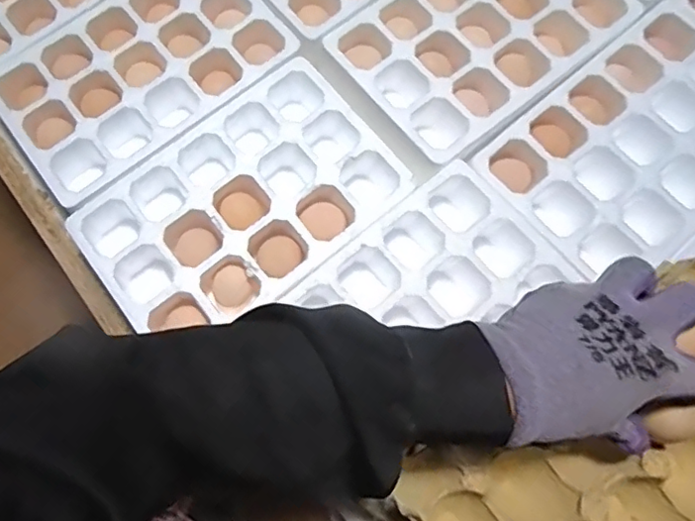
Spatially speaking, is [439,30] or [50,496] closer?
[50,496]

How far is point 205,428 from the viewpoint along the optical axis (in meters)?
0.273

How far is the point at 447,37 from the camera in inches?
23.48

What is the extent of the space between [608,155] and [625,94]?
7.4 cm

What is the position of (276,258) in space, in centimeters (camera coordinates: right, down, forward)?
(-7.2, -0.4, 53.9)

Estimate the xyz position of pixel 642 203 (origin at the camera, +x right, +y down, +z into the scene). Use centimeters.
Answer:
(27.4, -5.9, 59.6)

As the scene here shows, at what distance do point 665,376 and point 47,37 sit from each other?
597mm

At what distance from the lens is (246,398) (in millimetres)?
282

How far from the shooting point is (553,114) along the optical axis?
59.9 cm

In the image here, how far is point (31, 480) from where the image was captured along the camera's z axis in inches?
7.72

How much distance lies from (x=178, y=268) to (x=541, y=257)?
33.3 cm

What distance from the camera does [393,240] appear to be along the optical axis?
59.1 cm

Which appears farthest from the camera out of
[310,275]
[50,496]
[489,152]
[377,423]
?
[489,152]

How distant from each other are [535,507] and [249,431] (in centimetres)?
20.7

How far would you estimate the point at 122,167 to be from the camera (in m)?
0.505

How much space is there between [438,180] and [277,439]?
1.095ft

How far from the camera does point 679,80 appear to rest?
25.12 inches

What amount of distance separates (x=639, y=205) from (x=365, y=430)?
0.427m

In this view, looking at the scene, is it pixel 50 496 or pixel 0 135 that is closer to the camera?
pixel 50 496

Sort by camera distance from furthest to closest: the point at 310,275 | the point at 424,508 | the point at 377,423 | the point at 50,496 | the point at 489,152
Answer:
the point at 489,152 > the point at 310,275 > the point at 424,508 > the point at 377,423 > the point at 50,496

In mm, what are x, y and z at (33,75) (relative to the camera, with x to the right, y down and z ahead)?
(-334, -196, 524)

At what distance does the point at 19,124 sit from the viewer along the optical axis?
507 millimetres
